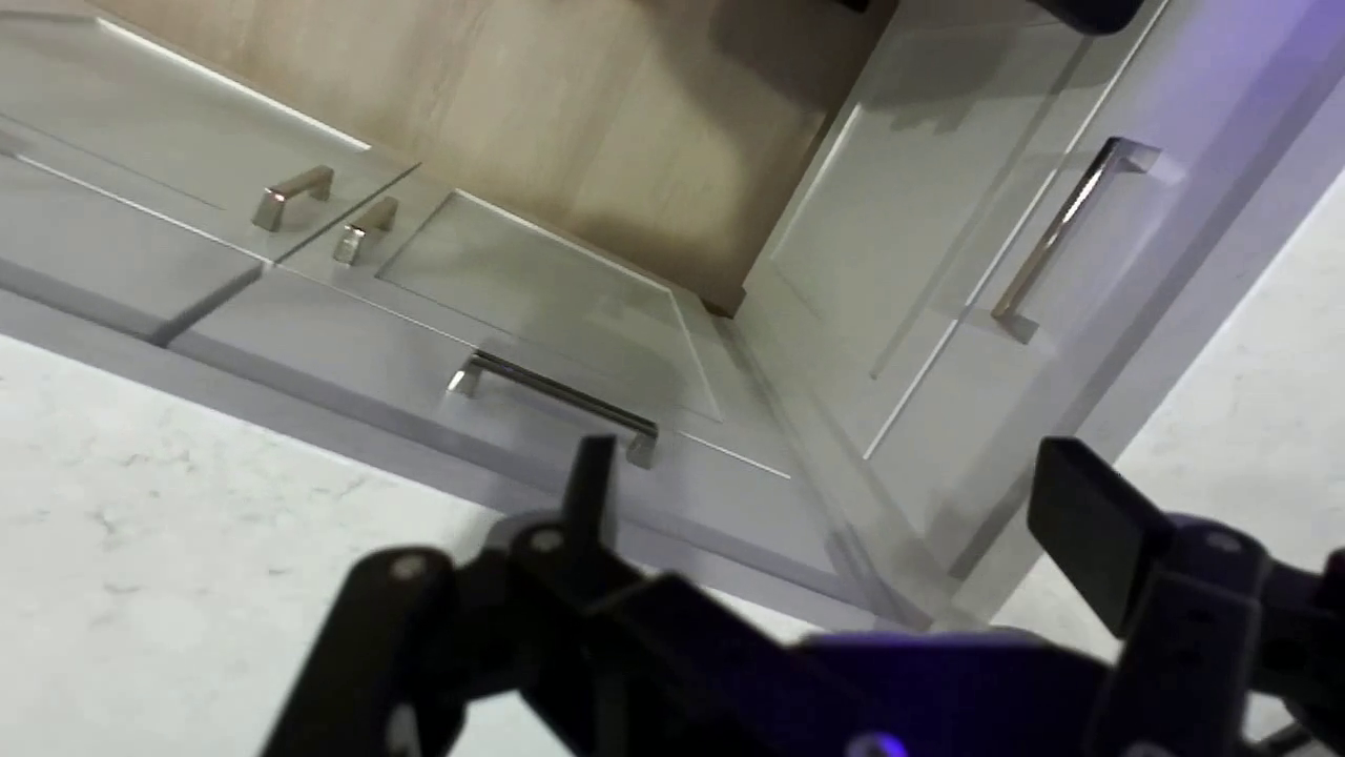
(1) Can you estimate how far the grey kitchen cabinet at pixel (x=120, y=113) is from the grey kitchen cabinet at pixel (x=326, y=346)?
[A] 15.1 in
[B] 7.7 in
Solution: A
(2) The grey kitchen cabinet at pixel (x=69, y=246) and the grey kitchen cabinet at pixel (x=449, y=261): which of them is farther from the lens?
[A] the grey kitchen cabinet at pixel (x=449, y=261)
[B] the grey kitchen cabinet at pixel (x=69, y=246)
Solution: A
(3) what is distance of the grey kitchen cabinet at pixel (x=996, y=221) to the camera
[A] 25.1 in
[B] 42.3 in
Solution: A
